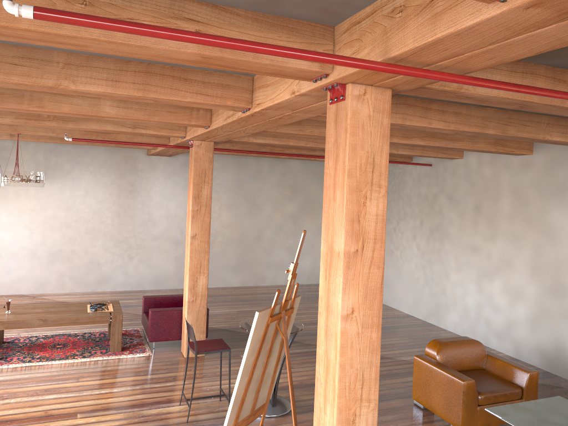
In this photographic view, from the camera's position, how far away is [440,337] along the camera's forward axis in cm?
850

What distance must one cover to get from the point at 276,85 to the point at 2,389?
487 cm

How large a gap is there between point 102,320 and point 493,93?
594 centimetres

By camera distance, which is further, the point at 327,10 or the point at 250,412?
the point at 250,412

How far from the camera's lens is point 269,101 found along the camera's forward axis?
379 cm

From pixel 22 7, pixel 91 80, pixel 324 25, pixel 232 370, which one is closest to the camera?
pixel 22 7

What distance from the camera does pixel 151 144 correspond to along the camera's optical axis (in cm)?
755

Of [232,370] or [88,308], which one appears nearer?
[232,370]

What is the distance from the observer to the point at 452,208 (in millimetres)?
8971

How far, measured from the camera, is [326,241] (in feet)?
10.1

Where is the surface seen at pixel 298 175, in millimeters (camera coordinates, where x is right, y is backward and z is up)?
(364, -12661, 380)

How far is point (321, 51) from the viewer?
2.79 meters

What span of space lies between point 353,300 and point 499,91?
1717mm

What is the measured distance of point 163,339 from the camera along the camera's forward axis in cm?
717

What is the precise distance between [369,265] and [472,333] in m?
6.42

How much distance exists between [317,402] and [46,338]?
5887 mm

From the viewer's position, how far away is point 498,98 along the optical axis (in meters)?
3.34

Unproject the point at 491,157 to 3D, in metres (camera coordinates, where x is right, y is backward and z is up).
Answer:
(3.45, -8.16, 0.55)

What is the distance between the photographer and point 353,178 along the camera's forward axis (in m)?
2.88

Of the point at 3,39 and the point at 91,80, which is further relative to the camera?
the point at 91,80

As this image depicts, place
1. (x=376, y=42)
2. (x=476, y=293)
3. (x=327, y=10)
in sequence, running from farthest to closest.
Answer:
(x=476, y=293), (x=327, y=10), (x=376, y=42)

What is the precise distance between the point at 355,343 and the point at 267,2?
6.47ft

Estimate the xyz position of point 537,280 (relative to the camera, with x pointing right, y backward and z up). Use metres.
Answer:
(3.74, -7.25, -1.34)
